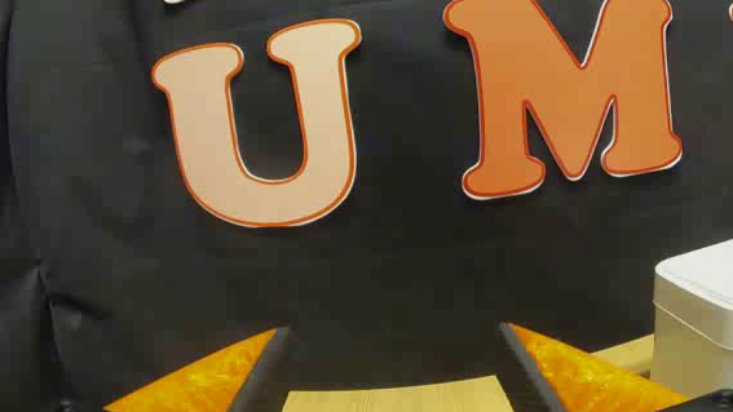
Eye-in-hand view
Between the spot at <578, 115> and the spot at <307, 251>, which is at greater depth?
Answer: The spot at <307, 251>.
Work out how far the spot at <641, 173> is from the camera's viewpoint. A rough figure will do.
Answer: 49 centimeters.
Please tell me the depth of the spot at <432, 246> as seen from the camera. A rough figure will do.
Answer: 59 centimeters.
How far off is the spot at <202, 60> from whoever took this picture? A rough figure will do.
Answer: 54 centimeters.
Is it more than 99 centimeters from the camera to the spot at <261, 41>?
Answer: No.
